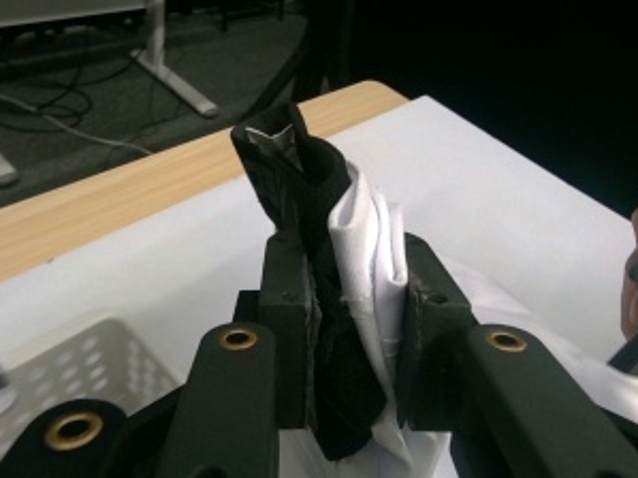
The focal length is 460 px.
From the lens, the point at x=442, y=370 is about 0.08 metres away.
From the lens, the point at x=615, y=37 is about 0.87 metres away.
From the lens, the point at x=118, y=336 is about 0.27 metres away.
